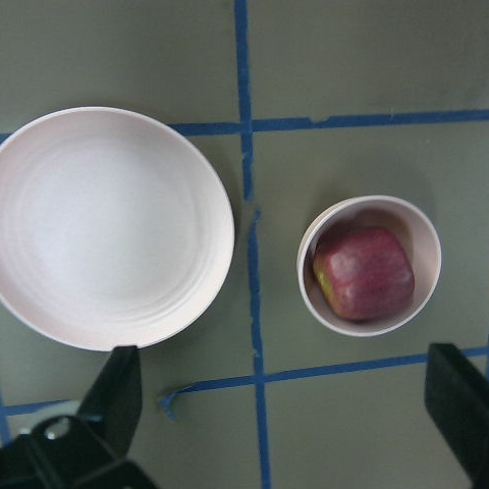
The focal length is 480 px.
Is the fingertip distance to the bowl located at 396,214 shorter than 60 cm?
[A] No
[B] Yes
=> B
Which way is the apple located at 363,269 from the gripper, left or right?
[A] left
[B] right
=> B
How far up or down in the gripper frame must the TCP shift to be aligned with the plate located at 102,228?
=> up by 0.2 cm
How much left-right adjustment before the fingers are lined up with the plate located at 102,228?
[A] right by 13.5 cm
[B] left by 13.5 cm
=> B
What distance separates the plate located at 102,228 from the camera?
[A] 38.9 cm
[B] 72.2 cm
=> A
Would the apple located at 363,269 remain out ahead of the end effector after it moves 10 cm forward?
[A] Yes
[B] No
=> A
